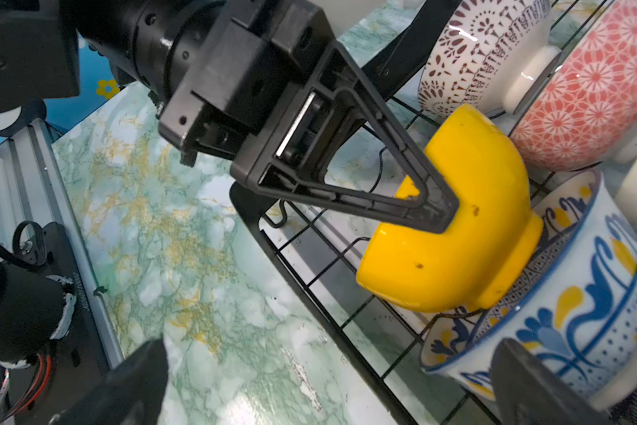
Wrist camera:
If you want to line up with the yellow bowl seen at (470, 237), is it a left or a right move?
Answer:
Right
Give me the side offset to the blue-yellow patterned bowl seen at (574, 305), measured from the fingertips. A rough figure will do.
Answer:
3 inches to the right
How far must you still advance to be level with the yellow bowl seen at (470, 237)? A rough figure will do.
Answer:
2 inches
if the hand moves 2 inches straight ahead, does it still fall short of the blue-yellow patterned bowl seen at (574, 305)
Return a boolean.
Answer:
False
